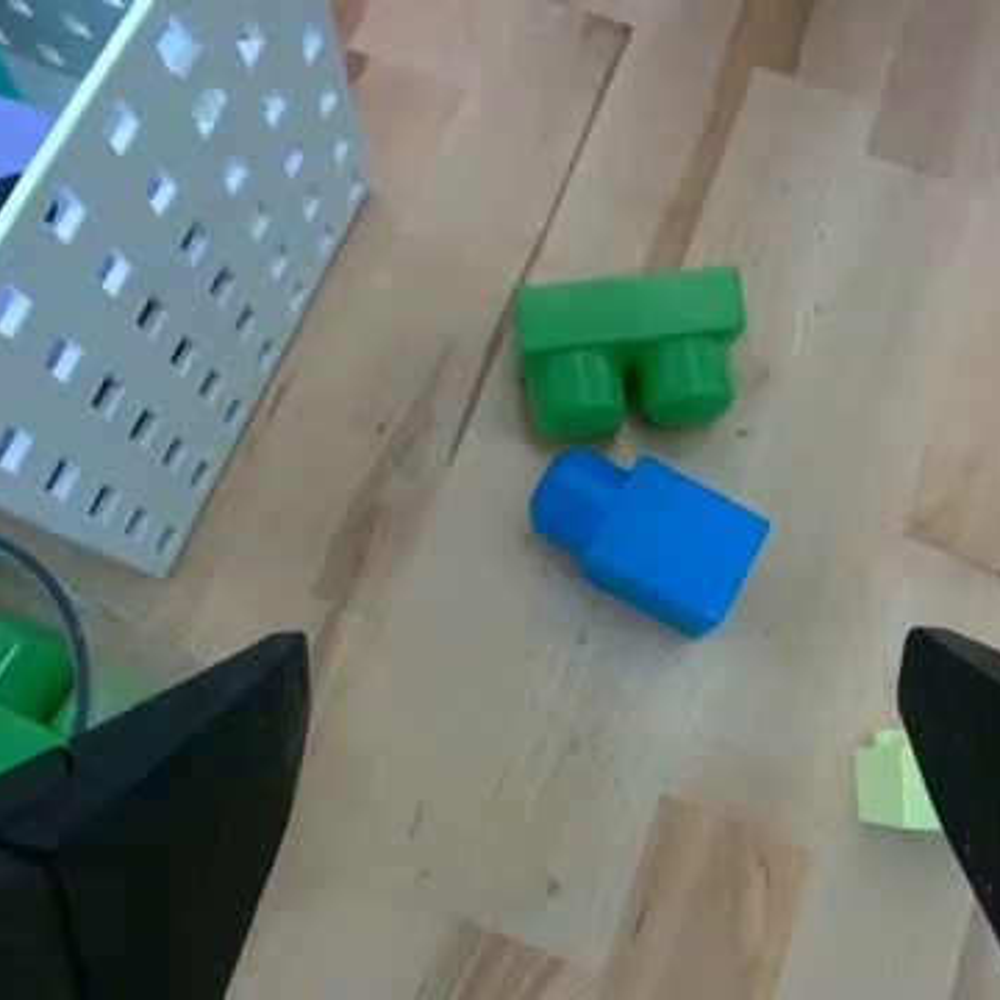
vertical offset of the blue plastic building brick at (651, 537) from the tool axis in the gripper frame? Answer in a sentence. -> Move the gripper 3.0 cm down.
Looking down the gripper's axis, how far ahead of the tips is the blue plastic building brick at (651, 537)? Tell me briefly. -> About 11.7 cm.
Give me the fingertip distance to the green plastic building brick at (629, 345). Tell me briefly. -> Looks like 15.1 cm.
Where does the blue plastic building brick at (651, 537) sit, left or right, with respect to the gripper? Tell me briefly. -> Right, judging by the image.
